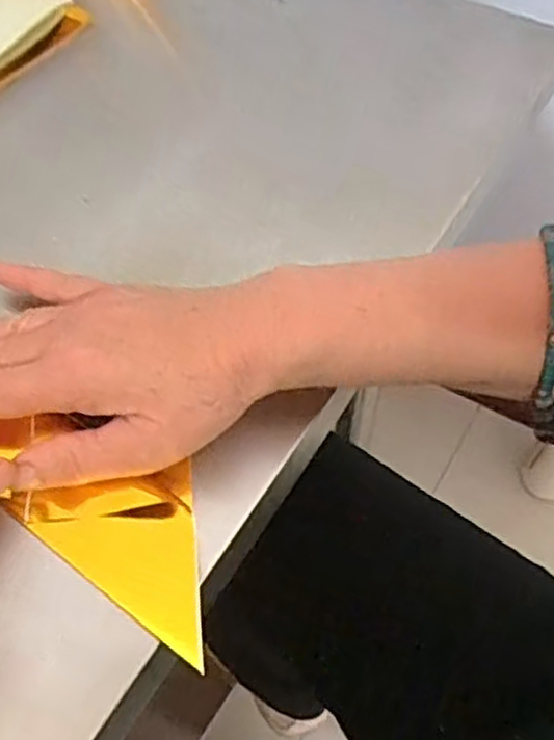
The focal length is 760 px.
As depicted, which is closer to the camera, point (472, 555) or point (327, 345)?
point (327, 345)

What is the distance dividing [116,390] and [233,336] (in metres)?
0.052

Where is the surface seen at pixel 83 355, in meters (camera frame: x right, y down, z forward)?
(-0.081, -0.005, 0.321)

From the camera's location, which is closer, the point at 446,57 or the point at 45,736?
the point at 45,736

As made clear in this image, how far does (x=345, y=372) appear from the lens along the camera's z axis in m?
0.319

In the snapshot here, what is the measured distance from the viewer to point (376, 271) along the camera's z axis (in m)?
0.328

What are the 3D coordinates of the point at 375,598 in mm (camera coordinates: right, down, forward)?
(66, 153, 492)

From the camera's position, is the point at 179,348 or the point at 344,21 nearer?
the point at 179,348

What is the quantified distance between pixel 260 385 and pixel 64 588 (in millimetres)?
114

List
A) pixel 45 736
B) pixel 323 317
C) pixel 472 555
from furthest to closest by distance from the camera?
pixel 472 555 → pixel 323 317 → pixel 45 736

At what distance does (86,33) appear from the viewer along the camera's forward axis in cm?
52.4

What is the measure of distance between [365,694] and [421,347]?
11.08 inches

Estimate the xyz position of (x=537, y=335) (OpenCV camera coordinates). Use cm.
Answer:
(11.0, -1.4, 31.9)

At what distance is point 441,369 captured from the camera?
32.4 cm

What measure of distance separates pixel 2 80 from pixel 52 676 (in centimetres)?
36.7

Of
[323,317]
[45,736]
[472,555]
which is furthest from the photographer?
[472,555]

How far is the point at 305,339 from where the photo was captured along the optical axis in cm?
30.9

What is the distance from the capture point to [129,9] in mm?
551

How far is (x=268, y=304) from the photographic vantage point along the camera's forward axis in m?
0.319

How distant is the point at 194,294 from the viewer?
34.0 centimetres

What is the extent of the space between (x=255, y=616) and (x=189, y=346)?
260 mm

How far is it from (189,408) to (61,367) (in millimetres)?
60

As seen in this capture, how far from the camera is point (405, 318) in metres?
0.310
